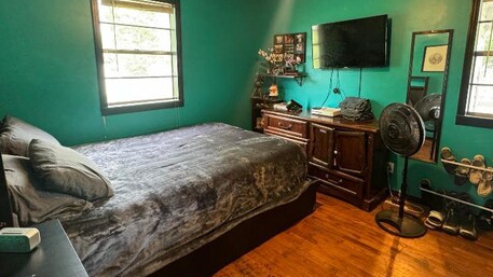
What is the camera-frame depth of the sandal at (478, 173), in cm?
254.9
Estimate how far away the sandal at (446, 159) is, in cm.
272.9
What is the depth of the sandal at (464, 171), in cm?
261.3
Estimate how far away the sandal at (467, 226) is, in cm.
247.3
